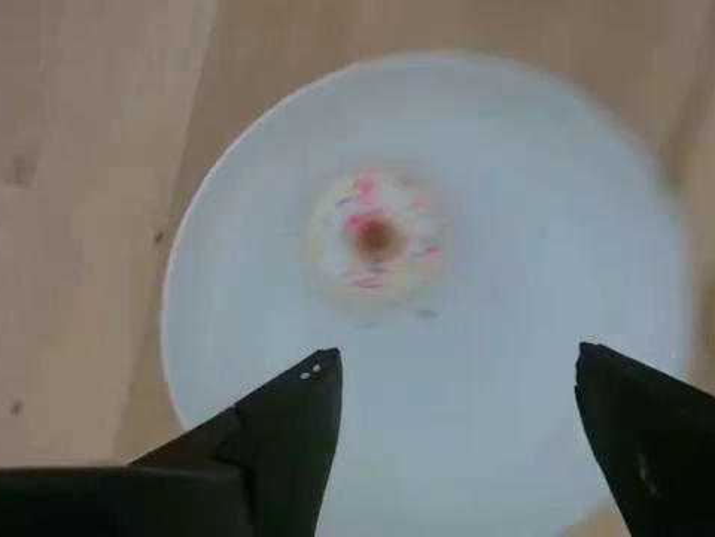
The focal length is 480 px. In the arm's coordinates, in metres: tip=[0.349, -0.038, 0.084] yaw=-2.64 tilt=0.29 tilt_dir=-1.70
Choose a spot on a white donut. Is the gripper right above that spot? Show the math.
White donut: pixel (373, 236)
Spot straight below the gripper: (400, 297)
Gap right in the image: about -0.010 m
Gap up in the image: about 0.025 m
Image right, in the arm's axes = (cos(yaw), sin(yaw)) = (cos(-2.64), sin(-2.64)) = (-0.877, -0.481)
Image up, in the arm's axes = (-sin(yaw), cos(yaw)) = (0.481, -0.877)
Move = gap right * image right + gap up * image up = -0.010 * (-0.877, -0.481) + 0.025 * (0.481, -0.877) = (0.021, -0.017) m
Goal = tip + move = (0.349, -0.038) + (0.021, -0.017) = (0.370, -0.055) m
Length of the move = sqrt(0.021^2 + (-0.017)^2) = 0.027 m
Lined up (within 0.02 m)? 0.027 >= 0.02, so no
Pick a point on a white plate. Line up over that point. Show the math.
White plate: pixel (556, 224)
Spot straight below the gripper: (400, 297)
Gap right in the image: about 0.063 m
Gap up in the image: about 0.029 m
Image right, in the arm's axes = (cos(yaw), sin(yaw)) = (cos(-2.64), sin(-2.64)) = (-0.877, -0.481)
Image up, in the arm's axes = (-sin(yaw), cos(yaw)) = (0.481, -0.877)
Move = gap right * image right + gap up * image up = 0.063 * (-0.877, -0.481) + 0.029 * (0.481, -0.877) = (-0.041, -0.056) m
Goal = tip + move = (0.349, -0.038) + (-0.041, -0.056) = (0.308, -0.094) m
Length of the move = sqrt((-0.041)^2 + (-0.056)^2) = 0.069 m
Lined up already (within 0.02 m)? 0.069 >= 0.02, so no
